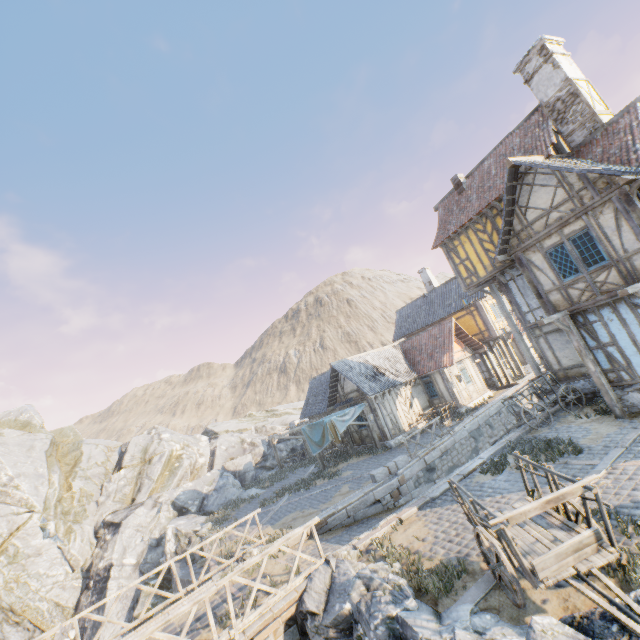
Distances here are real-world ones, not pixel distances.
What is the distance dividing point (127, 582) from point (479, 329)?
2846 cm

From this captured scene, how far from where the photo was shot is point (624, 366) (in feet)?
36.5

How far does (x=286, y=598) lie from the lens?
7934 mm

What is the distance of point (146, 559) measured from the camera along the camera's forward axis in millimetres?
19281

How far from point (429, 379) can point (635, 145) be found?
16.4 m

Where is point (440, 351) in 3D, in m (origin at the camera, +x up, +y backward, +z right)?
(-2.26, -22.94, 8.64)

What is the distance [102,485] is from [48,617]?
832 centimetres

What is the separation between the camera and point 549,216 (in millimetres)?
11906

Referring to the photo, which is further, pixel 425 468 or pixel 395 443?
pixel 395 443

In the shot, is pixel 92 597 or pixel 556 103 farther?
pixel 92 597

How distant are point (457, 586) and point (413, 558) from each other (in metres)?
1.63

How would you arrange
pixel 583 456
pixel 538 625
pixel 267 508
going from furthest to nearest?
pixel 267 508 > pixel 583 456 > pixel 538 625

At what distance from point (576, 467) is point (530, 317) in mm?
8388

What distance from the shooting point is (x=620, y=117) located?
1183 centimetres

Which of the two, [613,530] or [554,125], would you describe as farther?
[554,125]

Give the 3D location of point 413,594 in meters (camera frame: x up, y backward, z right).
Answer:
(-5.64, -6.58, 1.92)

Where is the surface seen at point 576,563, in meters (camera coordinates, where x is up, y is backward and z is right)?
(-3.68, -4.83, 3.87)

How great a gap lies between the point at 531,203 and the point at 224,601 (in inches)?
665

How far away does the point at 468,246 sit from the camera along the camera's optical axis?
16984mm

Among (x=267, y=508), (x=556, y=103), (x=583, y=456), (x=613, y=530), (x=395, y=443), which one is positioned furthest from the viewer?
(x=395, y=443)

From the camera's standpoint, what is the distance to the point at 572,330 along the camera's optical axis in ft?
38.8

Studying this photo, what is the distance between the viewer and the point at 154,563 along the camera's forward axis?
755 inches

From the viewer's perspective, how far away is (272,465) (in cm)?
2784
